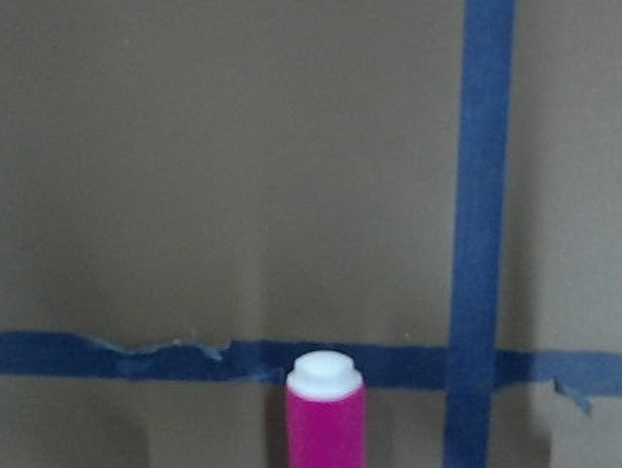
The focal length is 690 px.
How far is point column 102, row 245 from me, looking through this camera?
Answer: 14.4cm
Report the depth value at point column 481, row 440.
Answer: 15.0cm
Could you tell me how far apart point column 215, row 36 and point column 266, row 434 really are?
Answer: 8.5cm
what is distance of point column 215, row 36 to the camera
Answer: 13.8cm
I want to know how far point column 260, row 205 is from point column 102, row 245.
Answer: 3.4cm
